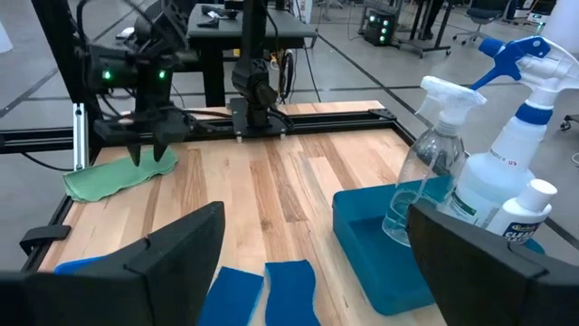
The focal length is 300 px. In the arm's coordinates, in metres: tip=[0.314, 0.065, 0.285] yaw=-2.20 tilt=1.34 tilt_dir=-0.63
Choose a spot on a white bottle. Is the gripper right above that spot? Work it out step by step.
White bottle: pixel (524, 222)
Spot straight below the gripper: below the image
Gap right in the image ≈ 0.270 m
Gap up in the image ≈ 0.167 m
Image right, in the arm's axes = (cos(yaw), sin(yaw)) = (cos(-2.20), sin(-2.20)) = (-0.589, -0.808)
Image up, in the arm's axes = (-sin(yaw), cos(yaw)) = (0.808, -0.589)
Move = gap right × image right + gap up × image up = 0.270 × (-0.589, -0.808) + 0.167 × (0.808, -0.589) = (-0.024, -0.317) m
Goal = tip + move = (0.314, 0.065) + (-0.024, -0.317) = (0.290, -0.252) m
Distance to move = √((-0.024)² + (-0.317)²) = 0.318 m
Lined up (within 0.02 m)? 0.318 ≥ 0.02, so no
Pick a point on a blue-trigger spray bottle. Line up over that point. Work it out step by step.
Blue-trigger spray bottle: pixel (519, 136)
Spot straight below the gripper: below the image
Gap right in the image ≈ 0.271 m
Gap up in the image ≈ 0.234 m
Image right, in the arm's axes = (cos(yaw), sin(yaw)) = (cos(-2.20), sin(-2.20)) = (-0.589, -0.808)
Image up, in the arm's axes = (-sin(yaw), cos(yaw)) = (0.808, -0.589)
Move = gap right × image right + gap up × image up = 0.271 × (-0.589, -0.808) + 0.234 × (0.808, -0.589) = (0.029, -0.357) m
Goal = tip + move = (0.314, 0.065) + (0.029, -0.357) = (0.343, -0.292) m
Distance to move = √(0.029² + (-0.357)²) = 0.358 m
Already lined up (within 0.02 m)? 0.358 ≥ 0.02, so no
